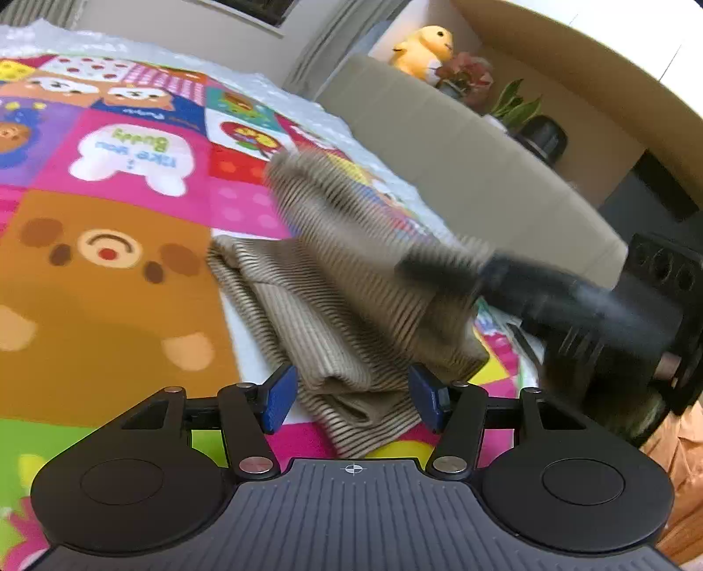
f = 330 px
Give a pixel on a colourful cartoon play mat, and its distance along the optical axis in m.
(110, 308), 0.160m

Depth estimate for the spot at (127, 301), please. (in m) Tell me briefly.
Maybe 0.171m.

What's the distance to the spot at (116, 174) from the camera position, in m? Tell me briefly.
Roughly 0.239m from the viewpoint.

